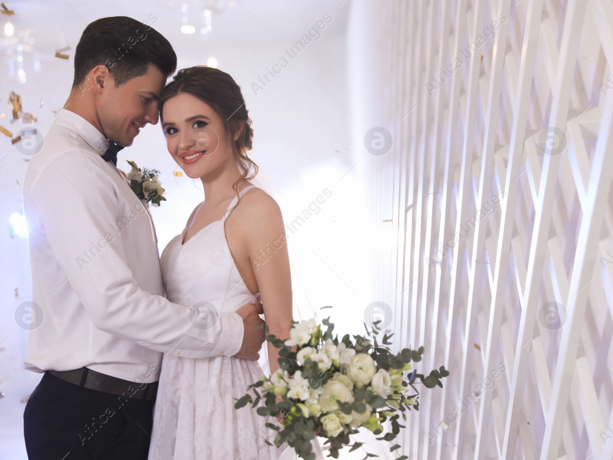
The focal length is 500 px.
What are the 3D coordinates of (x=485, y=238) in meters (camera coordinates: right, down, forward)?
(0.47, 0.02, 1.34)

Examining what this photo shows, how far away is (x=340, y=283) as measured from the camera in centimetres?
492

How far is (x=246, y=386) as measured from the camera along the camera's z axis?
4.87 ft

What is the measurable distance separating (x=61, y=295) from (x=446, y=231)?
1192 millimetres

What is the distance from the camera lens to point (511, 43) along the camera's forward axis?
119 cm

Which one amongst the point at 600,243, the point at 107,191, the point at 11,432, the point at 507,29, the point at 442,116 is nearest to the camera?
the point at 600,243

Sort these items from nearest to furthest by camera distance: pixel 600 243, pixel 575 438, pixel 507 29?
pixel 600 243 → pixel 575 438 → pixel 507 29

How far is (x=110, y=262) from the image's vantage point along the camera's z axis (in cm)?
128

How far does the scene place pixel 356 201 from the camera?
191 inches

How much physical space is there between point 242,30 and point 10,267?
3.03 meters

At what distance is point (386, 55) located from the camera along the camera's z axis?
281 centimetres

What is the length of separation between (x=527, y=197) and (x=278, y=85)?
13.1ft

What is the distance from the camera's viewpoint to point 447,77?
1650mm

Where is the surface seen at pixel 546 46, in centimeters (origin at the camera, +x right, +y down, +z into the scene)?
(44, -34, 95)

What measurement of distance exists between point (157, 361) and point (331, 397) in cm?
81

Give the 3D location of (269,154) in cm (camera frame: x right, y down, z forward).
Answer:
(-35, -73, 483)

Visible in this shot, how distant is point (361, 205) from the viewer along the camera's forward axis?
454 cm

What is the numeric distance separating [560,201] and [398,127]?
162 centimetres

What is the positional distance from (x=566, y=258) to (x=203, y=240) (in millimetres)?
1002

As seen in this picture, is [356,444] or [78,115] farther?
[78,115]

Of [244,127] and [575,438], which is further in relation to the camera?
[244,127]

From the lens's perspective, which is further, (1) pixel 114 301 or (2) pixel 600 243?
(1) pixel 114 301

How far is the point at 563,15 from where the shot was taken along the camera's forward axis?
3.42 feet
